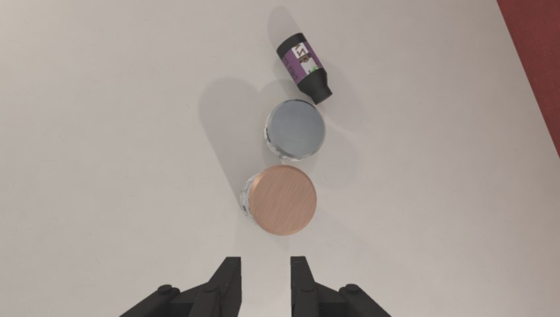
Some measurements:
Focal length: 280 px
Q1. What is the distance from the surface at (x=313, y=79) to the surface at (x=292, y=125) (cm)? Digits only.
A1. 7.2

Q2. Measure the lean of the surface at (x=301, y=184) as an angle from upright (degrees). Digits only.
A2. 90

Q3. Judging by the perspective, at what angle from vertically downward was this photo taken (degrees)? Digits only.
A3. 15

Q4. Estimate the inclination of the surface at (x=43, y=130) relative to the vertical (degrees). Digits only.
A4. 90

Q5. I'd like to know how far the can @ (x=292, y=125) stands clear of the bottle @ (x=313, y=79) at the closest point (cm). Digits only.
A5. 0.9

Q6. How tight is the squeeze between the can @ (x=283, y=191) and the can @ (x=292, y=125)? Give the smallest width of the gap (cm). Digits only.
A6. 2.5

